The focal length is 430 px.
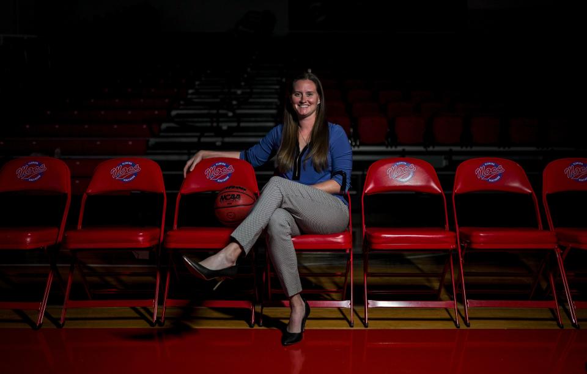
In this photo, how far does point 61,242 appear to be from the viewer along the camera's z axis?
92.0 inches

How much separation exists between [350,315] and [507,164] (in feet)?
4.47

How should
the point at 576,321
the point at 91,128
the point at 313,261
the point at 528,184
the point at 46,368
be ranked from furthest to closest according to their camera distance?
the point at 91,128
the point at 313,261
the point at 528,184
the point at 576,321
the point at 46,368

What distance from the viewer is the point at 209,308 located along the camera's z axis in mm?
2467

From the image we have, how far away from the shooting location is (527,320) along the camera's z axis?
229cm

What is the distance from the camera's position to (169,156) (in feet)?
17.9

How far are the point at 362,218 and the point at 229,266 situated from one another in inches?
32.5

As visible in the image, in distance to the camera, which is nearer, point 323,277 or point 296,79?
point 296,79

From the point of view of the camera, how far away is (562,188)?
270 centimetres

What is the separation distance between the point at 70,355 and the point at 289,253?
1049 millimetres

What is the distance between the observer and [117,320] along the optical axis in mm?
2301

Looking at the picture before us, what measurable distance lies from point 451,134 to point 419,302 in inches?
151

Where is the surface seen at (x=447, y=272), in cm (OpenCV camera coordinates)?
(109, 61, 309)

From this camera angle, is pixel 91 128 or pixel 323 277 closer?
pixel 323 277

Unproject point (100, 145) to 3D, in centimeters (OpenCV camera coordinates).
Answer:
(-245, -53, 553)

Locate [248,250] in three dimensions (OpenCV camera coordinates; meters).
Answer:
(-0.21, 0.30, 2.02)

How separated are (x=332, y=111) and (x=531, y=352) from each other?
15.3ft

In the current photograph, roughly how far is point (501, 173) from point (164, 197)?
2.05 m

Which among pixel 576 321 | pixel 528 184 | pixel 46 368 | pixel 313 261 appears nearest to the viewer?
pixel 46 368

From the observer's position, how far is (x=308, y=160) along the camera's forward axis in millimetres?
2436

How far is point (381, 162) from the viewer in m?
2.67

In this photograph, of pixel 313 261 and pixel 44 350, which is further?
pixel 313 261

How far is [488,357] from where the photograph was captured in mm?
1852
